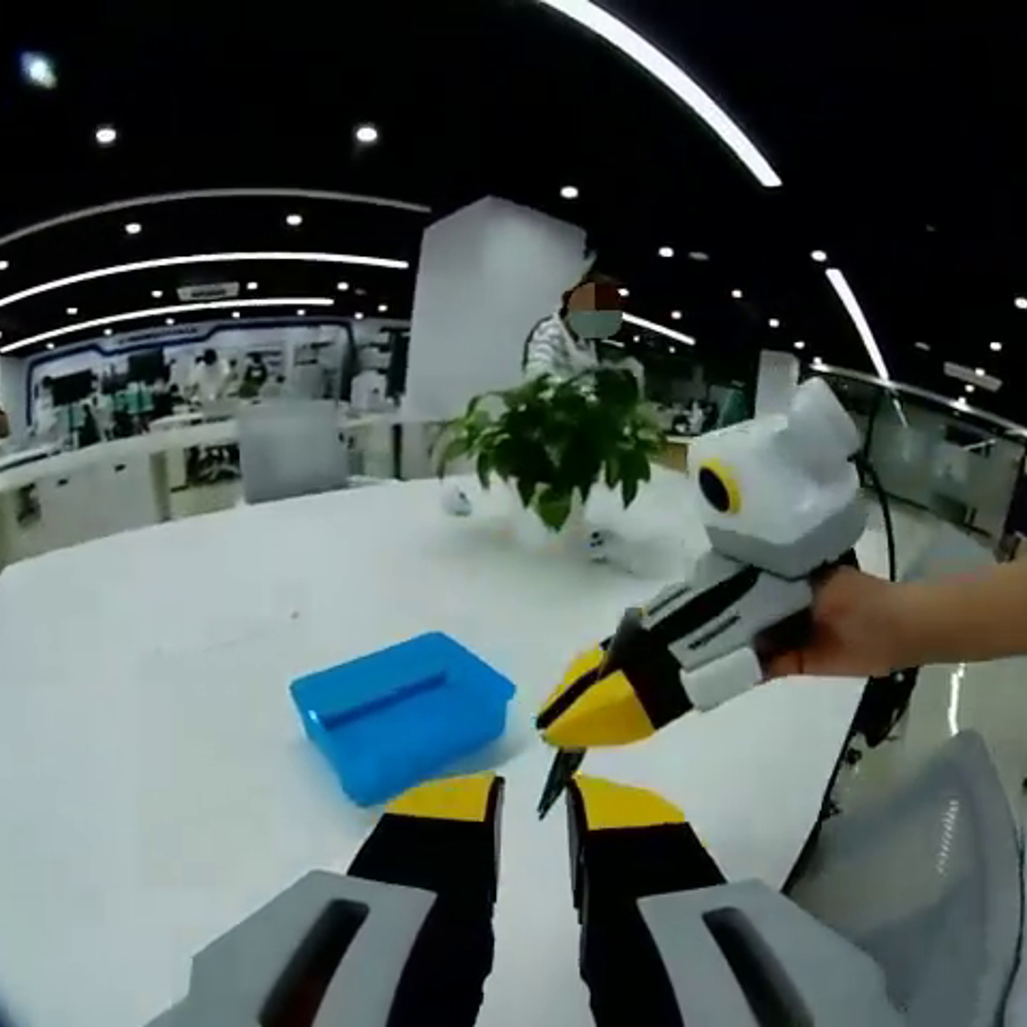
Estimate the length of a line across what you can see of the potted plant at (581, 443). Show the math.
Physical size ≈ 33.3 cm
Endpoints: (477, 476), (655, 421)
Size in pixels = √((655 − 477)² + (476 − 421)²) = 186 px
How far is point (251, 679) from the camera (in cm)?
40.1
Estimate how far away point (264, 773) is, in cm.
29.6
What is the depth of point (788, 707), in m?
0.44
